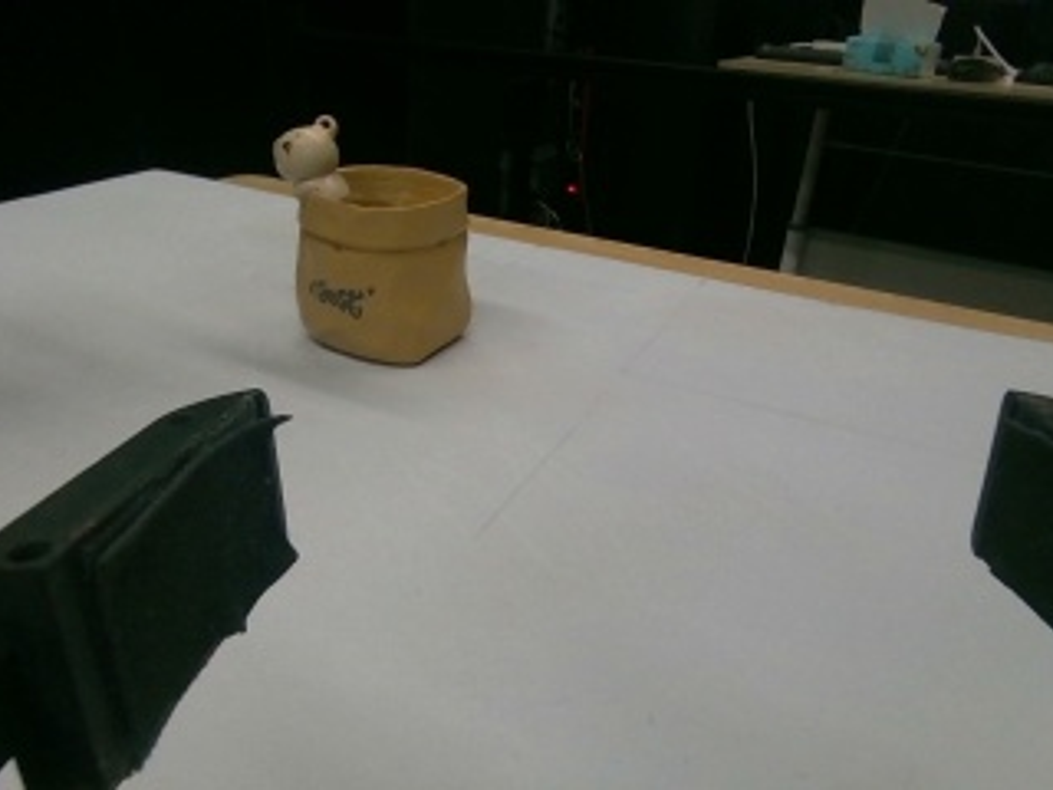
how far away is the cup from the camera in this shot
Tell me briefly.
Approximately 12.3 inches.
